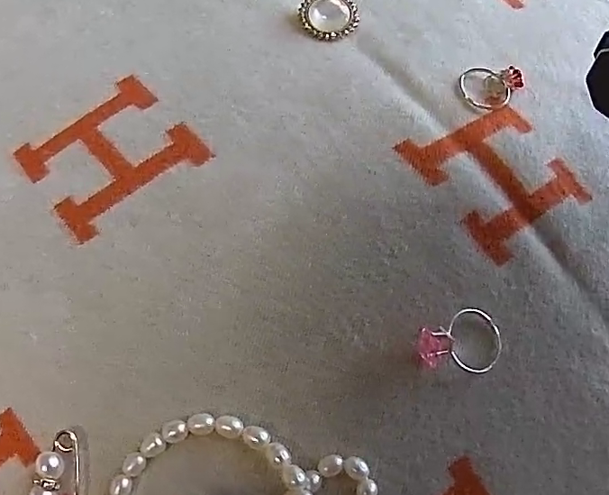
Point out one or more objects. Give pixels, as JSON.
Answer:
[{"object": "pink-stone ring", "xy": [455, 343]}]

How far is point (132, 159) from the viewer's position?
15.6 centimetres

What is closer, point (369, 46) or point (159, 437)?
point (159, 437)

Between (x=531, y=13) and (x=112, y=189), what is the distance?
6.43 inches

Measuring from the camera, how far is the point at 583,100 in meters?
0.17

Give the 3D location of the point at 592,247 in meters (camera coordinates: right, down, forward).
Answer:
(0.086, -0.004, 0.152)

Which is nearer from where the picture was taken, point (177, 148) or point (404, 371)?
point (404, 371)

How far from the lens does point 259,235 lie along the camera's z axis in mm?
148

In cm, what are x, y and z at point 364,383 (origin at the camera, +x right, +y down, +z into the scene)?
(1.5, 3.3, 13.4)

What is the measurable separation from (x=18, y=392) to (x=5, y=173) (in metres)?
0.07

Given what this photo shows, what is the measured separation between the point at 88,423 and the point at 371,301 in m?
0.08

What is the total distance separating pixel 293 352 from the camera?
136 mm

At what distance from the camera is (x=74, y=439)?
125mm

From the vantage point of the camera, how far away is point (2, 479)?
0.397ft

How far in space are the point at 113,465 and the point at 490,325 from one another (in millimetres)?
104

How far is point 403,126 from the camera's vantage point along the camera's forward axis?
6.43 inches

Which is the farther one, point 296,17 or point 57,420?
point 296,17

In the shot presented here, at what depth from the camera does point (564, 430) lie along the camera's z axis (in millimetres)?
132
